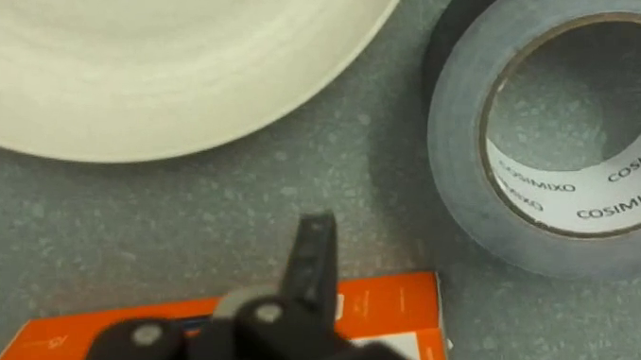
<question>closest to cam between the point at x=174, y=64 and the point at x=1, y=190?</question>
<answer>The point at x=174, y=64</answer>
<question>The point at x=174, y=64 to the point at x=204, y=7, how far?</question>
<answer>2.6 cm</answer>
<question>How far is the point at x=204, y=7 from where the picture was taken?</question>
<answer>26.6 cm</answer>
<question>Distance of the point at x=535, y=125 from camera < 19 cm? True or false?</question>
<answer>False</answer>
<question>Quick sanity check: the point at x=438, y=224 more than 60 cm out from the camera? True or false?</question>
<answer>False</answer>
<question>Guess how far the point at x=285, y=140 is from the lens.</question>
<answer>29.3 cm</answer>
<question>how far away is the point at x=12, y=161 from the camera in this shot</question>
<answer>31.0 cm</answer>
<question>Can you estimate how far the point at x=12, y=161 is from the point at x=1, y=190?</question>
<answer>1.6 cm</answer>
